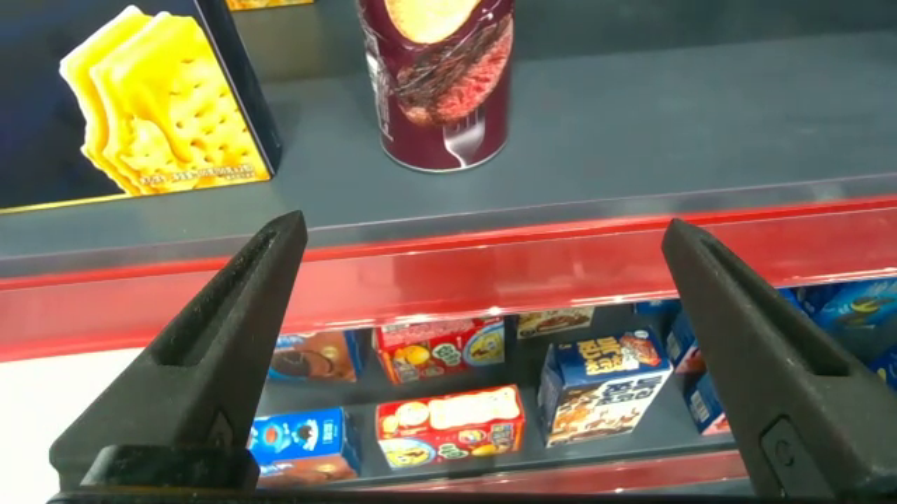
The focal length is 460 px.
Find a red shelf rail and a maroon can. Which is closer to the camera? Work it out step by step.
Red shelf rail: pixel (586, 261), depth ≈ 20.1 cm
Maroon can: pixel (437, 41), depth ≈ 16.9 cm
Depths: 16.9 < 20.1
Closer to the camera: maroon can
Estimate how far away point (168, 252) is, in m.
0.199
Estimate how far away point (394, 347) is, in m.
0.519
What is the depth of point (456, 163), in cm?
21.3
